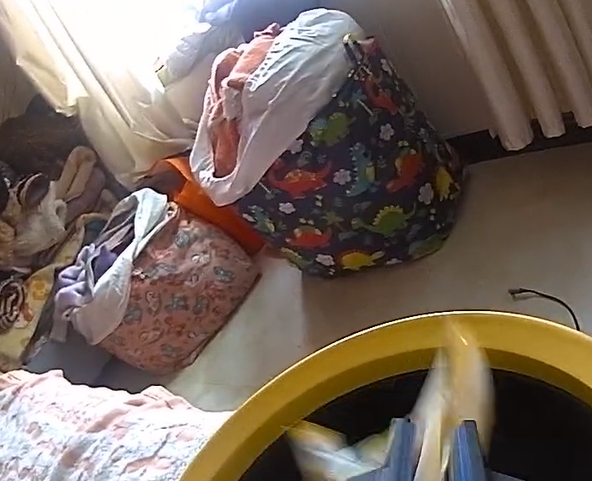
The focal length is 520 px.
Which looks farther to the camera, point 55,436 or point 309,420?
point 55,436

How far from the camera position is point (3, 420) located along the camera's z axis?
2.095 feet

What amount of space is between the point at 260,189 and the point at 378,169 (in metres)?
0.27

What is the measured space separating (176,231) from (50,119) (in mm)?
876

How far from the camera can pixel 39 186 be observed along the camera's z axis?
172.7 cm

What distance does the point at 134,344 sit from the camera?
1.47 meters

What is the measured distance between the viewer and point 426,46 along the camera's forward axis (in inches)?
47.54

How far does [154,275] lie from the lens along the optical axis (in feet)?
4.77

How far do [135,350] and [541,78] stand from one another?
130.9cm

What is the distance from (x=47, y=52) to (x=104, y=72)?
42.8 cm

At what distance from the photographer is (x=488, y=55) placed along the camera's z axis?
1005 millimetres

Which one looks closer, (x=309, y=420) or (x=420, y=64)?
(x=309, y=420)

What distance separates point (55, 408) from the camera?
0.54m

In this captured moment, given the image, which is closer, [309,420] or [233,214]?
[309,420]

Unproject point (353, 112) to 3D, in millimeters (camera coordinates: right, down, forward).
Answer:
(113, -273, 1073)

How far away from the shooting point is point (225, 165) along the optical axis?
1.17m

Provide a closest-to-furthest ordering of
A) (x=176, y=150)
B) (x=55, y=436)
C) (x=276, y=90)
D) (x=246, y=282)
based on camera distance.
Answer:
(x=55, y=436) < (x=276, y=90) < (x=246, y=282) < (x=176, y=150)

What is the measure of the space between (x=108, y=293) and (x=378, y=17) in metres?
1.02

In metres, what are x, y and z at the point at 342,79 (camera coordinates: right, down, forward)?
(0.085, -0.340, 1.053)

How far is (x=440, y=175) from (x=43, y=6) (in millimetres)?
1477

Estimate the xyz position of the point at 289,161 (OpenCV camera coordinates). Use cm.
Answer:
(-1.7, -16.8, 109.5)

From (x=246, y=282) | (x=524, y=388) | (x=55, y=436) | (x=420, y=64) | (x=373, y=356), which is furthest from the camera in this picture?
(x=246, y=282)

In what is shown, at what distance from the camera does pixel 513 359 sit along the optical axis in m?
0.21
